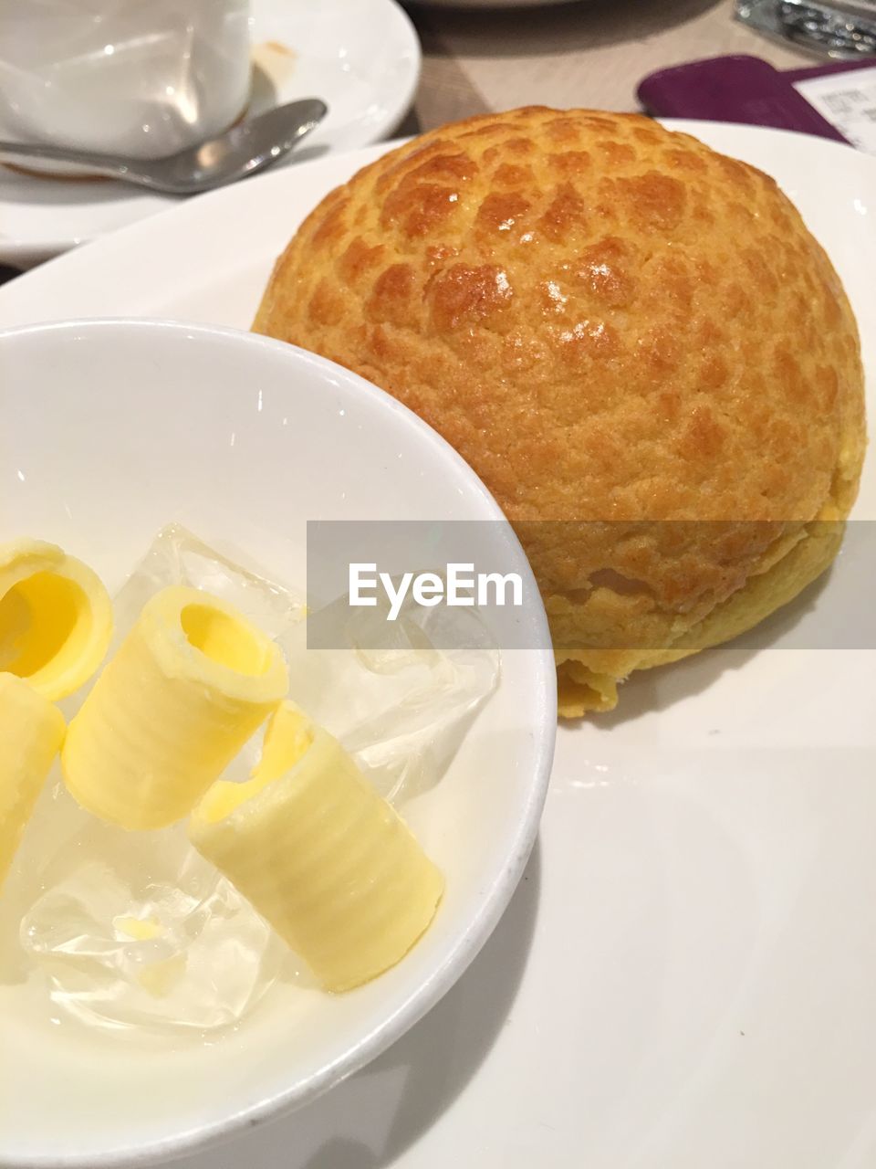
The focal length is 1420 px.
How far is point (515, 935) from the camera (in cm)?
21.7
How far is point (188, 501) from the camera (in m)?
0.235
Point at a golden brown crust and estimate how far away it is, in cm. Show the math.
Position in the image: (596, 351)
Edges: (362, 173), (843, 514)
Span in the image = √((843 − 362)² + (514 − 173)²) = 590 px
True span ≈ 9.5 cm
Distance from the camera = focal length × true span / span in the image = 1420 × 9.5 / 590 = 22.9 cm
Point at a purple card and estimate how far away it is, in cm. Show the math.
Position in the image: (738, 95)
Edges: (641, 86), (860, 67)
Span in the image = √((860 − 641)² + (86 − 67)²) = 220 px
True span ≈ 5.5 cm
Distance from the camera = focal length × true span / span in the image = 1420 × 5.5 / 220 = 35.5 cm
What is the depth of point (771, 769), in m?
0.230
